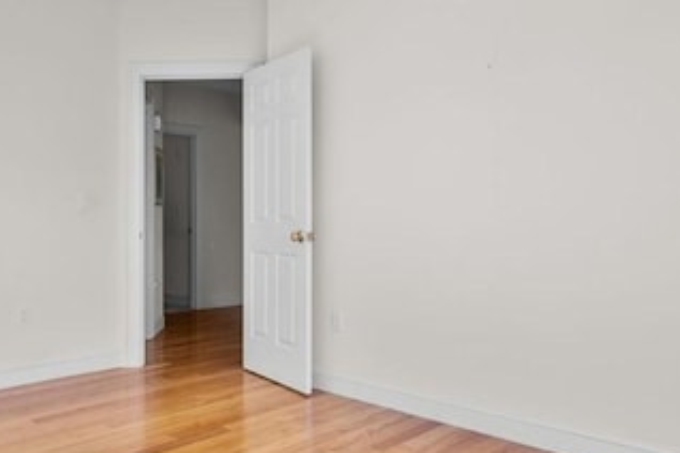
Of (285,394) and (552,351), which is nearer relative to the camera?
(552,351)

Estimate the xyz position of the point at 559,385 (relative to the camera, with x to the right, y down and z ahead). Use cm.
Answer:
(93, 70, 311)

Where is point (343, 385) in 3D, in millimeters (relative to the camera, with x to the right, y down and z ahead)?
(-5, 926, 3927)

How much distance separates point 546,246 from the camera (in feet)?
10.3

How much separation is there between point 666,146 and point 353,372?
1.97 metres

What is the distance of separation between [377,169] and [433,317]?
34.0 inches

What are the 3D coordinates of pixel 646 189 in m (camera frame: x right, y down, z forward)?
(1.19, -0.15, 2.88)

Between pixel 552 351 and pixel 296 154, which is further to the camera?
pixel 296 154

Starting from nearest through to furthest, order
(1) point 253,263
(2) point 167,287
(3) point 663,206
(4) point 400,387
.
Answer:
(3) point 663,206, (4) point 400,387, (1) point 253,263, (2) point 167,287

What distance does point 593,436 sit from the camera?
3014 millimetres

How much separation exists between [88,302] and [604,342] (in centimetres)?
306

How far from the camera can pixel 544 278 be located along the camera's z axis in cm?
315

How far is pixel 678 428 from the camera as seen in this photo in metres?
2.81

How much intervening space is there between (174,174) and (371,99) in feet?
14.4

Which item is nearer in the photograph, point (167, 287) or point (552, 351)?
point (552, 351)

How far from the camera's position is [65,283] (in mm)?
4145

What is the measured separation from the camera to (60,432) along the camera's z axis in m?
3.03

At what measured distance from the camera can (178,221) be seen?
25.0 ft

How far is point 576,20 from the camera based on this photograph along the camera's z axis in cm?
305

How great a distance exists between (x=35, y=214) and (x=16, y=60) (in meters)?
0.97

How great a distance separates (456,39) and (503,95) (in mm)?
403

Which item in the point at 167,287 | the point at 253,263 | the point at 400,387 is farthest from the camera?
the point at 167,287

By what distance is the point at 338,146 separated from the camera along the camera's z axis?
3.96 metres
